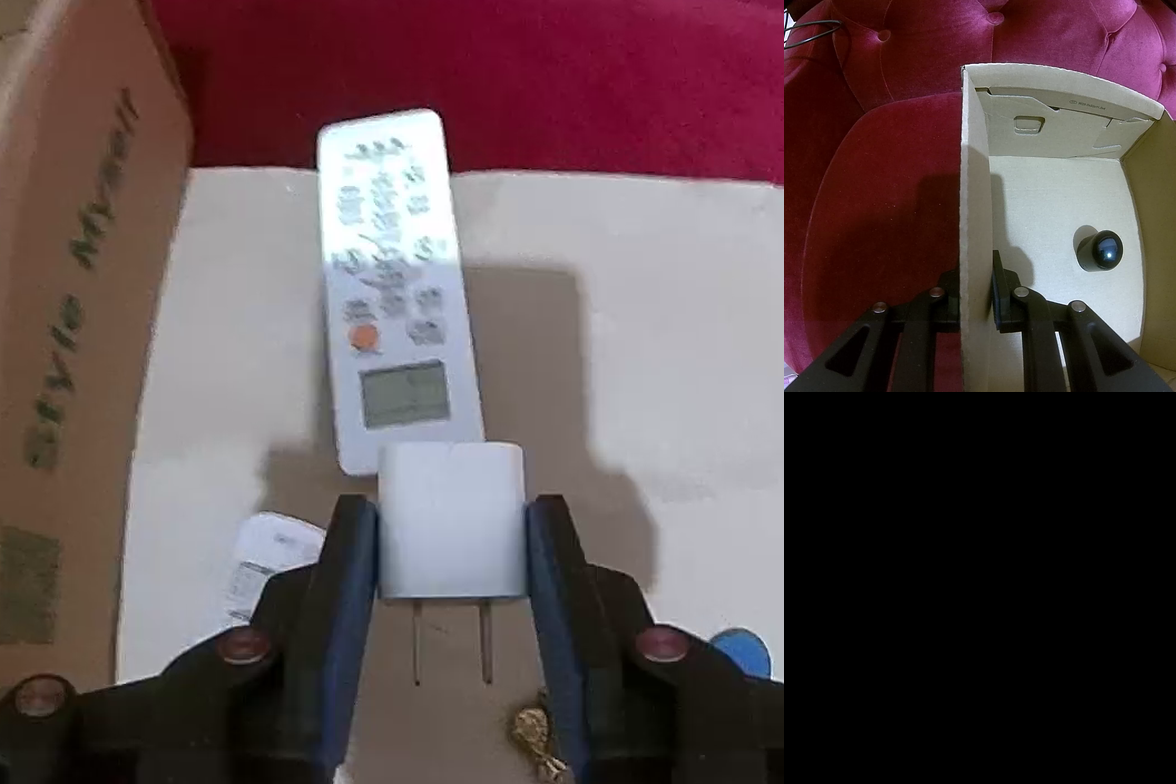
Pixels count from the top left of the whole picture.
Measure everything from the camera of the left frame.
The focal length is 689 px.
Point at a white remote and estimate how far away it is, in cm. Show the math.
Location: (396, 279)
Opposite edges: (325, 300), (463, 283)
Apparent size = √((463 - 325)² + (300 - 283)²) = 139 px
Physical size ≈ 4.7 cm
Distance = focal length × physical size / apparent size = 689 × 4.7 / 139 = 23.3 cm
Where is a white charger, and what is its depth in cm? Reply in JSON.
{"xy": [449, 530], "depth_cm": 11.3}
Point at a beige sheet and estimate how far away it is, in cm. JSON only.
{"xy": [742, 368], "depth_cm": 23.5}
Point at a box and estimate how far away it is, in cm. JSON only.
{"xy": [63, 346], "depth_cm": 17.6}
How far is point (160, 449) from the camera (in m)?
0.23
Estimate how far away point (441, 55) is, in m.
0.30
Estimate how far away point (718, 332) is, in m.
0.24
